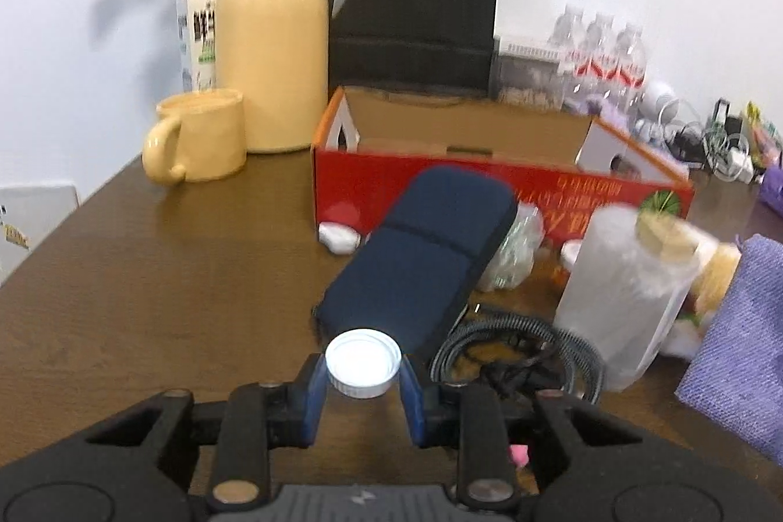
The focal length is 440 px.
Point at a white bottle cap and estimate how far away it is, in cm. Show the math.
Location: (363, 362)
Opposite edges: (358, 329), (371, 398)
Span in pixels = √((371 − 358)² + (398 − 329)²) = 70 px
Actual span ≈ 2.5 cm
Depth = focal length × actual span / span in pixels = 440 × 2.5 / 70 = 15.7 cm
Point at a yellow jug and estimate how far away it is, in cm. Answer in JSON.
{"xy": [275, 39], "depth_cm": 42.7}
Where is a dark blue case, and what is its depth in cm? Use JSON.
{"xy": [426, 248], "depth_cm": 23.7}
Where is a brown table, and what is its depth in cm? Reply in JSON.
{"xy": [135, 289], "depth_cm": 26.9}
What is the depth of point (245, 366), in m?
0.218
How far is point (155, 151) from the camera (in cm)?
35.6
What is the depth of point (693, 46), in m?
0.603
